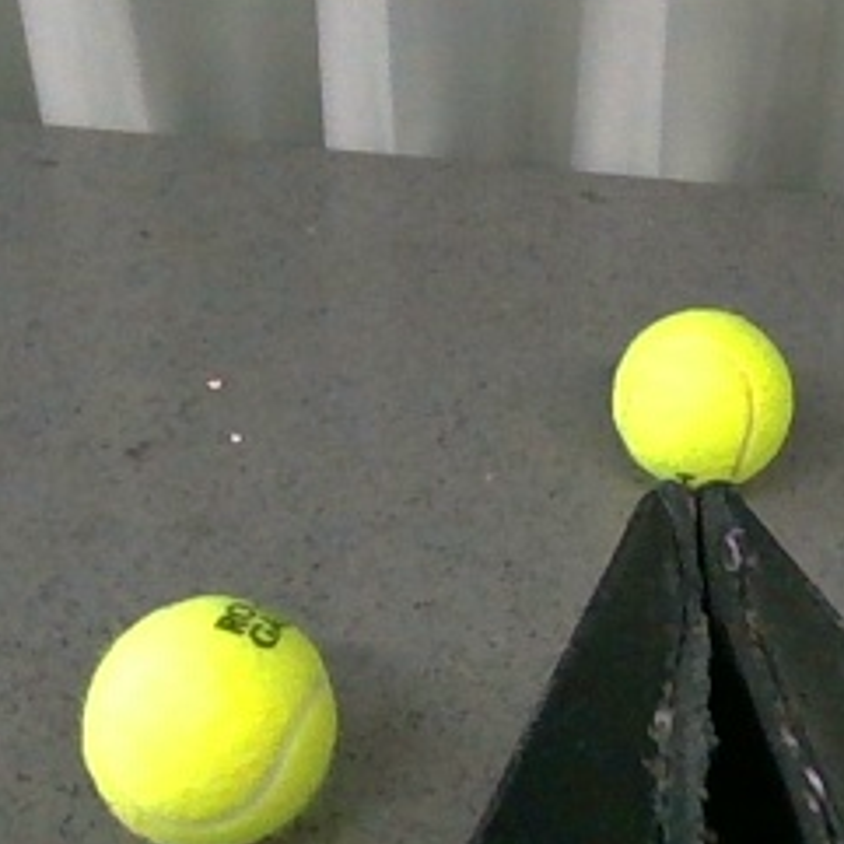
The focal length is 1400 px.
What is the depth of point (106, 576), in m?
0.47
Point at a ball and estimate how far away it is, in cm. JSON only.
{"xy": [211, 719], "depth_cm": 35.3}
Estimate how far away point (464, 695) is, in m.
0.44
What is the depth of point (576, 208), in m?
0.71
